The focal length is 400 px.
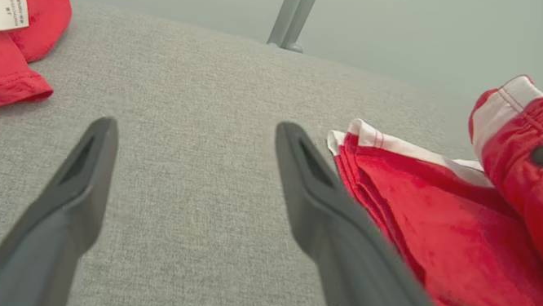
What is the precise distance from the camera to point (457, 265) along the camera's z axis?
0.255 metres

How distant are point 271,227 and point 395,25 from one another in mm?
703

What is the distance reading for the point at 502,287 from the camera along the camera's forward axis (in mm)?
255

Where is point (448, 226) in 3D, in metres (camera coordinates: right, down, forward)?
(0.107, 0.044, 0.278)

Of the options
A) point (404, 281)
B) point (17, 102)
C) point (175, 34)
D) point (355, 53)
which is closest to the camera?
point (404, 281)

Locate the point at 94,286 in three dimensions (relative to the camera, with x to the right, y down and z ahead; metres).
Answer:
(-0.081, 0.062, 0.176)

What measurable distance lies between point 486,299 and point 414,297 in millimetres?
204

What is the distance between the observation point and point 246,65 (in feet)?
1.267

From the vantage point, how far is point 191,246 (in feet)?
0.695

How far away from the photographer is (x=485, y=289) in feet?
0.817

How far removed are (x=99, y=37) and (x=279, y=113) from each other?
172 mm

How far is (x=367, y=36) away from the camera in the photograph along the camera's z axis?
32.81 inches

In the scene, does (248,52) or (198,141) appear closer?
(198,141)

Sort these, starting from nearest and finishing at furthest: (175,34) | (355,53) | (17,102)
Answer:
(17,102) < (175,34) < (355,53)

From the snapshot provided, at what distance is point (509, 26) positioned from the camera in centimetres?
88.2

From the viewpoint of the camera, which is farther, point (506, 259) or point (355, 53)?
point (355, 53)

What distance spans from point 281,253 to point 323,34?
25.81 inches

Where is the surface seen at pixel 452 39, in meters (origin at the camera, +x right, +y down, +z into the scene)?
(0.365, -0.235, 0.879)

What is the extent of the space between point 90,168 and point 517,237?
0.286m

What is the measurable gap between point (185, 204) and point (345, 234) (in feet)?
0.541

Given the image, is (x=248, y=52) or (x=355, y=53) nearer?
(x=248, y=52)

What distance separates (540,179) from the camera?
10.05 inches

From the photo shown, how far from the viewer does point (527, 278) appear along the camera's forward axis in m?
0.266
